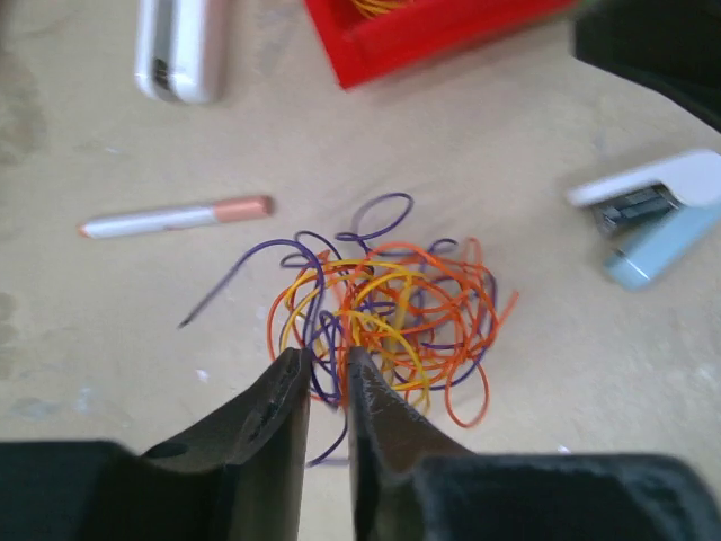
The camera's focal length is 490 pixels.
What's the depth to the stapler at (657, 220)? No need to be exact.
Around 24 centimetres.
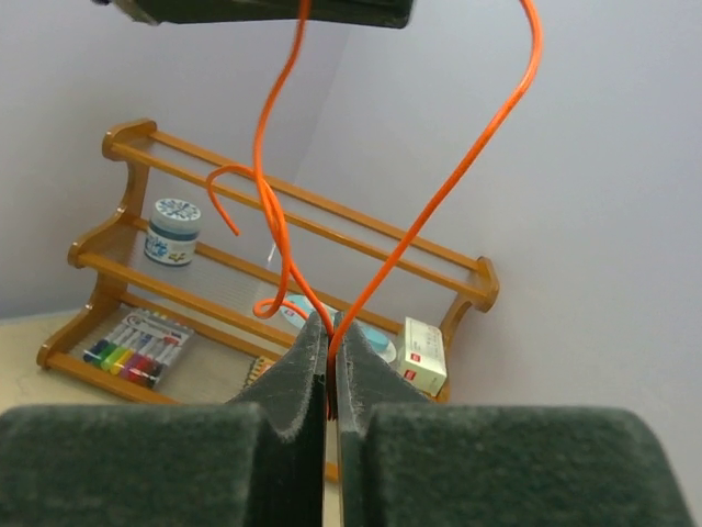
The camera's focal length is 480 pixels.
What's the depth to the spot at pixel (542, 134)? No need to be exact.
Around 59 centimetres.
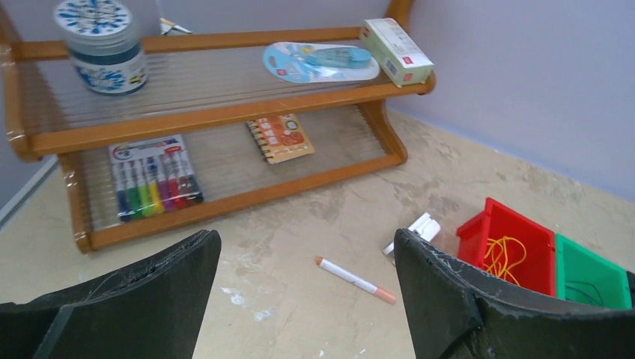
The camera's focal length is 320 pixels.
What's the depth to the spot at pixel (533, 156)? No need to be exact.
Around 69 centimetres.
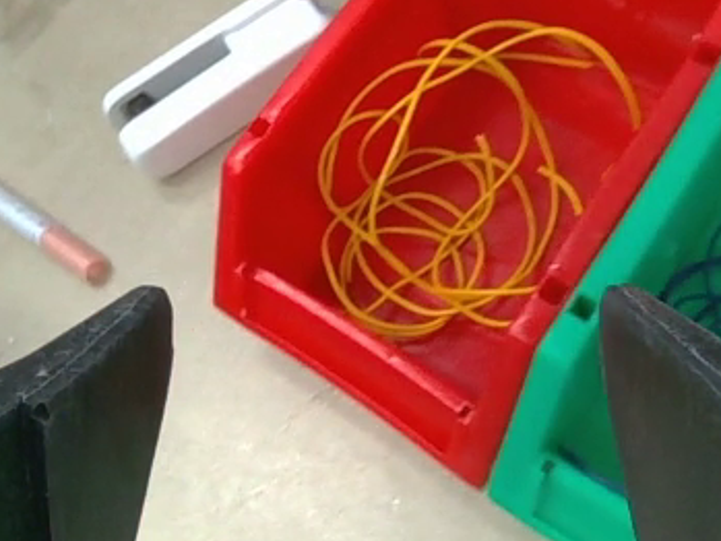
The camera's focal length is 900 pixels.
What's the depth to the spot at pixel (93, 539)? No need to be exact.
Around 11 centimetres.
